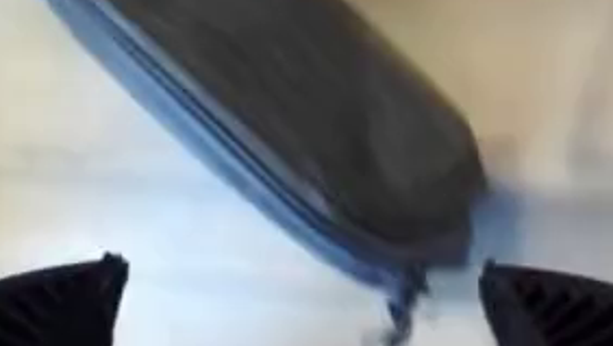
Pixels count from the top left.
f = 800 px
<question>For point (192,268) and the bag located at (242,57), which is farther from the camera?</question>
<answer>point (192,268)</answer>
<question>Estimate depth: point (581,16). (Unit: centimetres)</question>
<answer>about 31.5 centimetres</answer>
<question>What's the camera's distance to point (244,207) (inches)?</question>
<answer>about 15.2 inches</answer>
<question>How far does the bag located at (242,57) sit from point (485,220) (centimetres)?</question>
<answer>about 12.9 centimetres</answer>
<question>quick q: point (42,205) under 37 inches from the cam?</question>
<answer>yes</answer>
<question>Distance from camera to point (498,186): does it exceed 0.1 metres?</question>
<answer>yes</answer>
